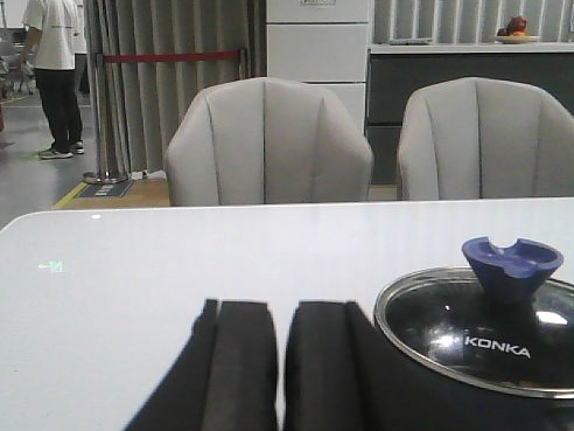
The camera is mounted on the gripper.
[INFO] nearest pick (the surface at (322, 34), the surface at (355, 329)): The surface at (355, 329).
[INFO] the surface at (540, 201) observed depth: 0.962 m.
[INFO] lens-to-surface at (298, 175) distance: 1.396 m.
[INFO] proximity winner the surface at (501, 211) vs the surface at (462, 284): The surface at (462, 284).
[INFO] measured depth of the surface at (254, 353): 0.093 m.
[INFO] line length the surface at (462, 284) to the surface at (298, 175): 0.986 m.
